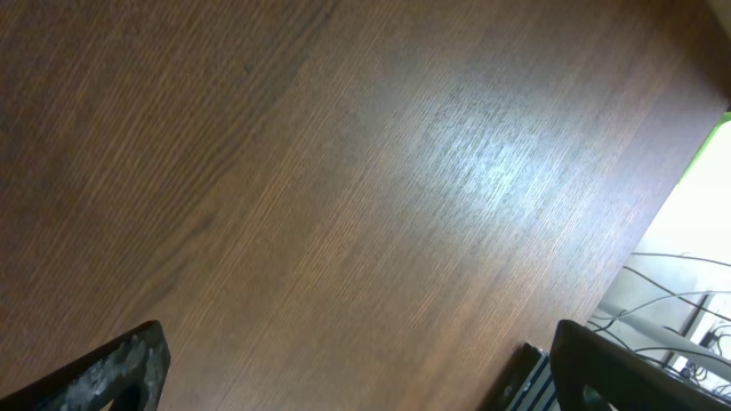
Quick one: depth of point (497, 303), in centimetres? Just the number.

34.4

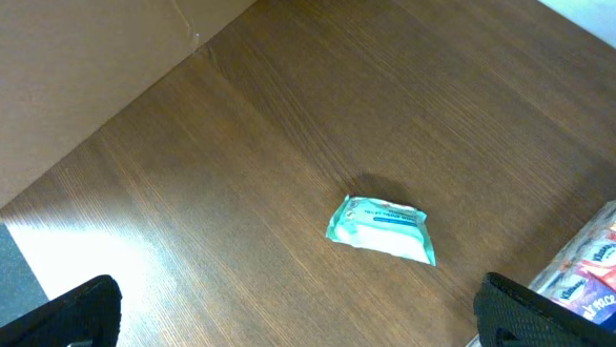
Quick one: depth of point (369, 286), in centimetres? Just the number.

41.7

